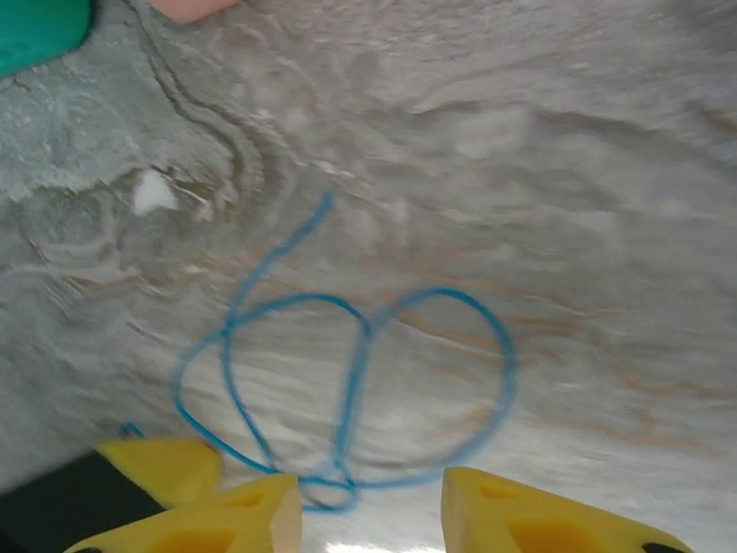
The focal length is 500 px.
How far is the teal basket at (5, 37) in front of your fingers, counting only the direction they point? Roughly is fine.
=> 14cm
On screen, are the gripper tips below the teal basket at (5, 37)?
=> yes
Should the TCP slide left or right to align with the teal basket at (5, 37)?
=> left
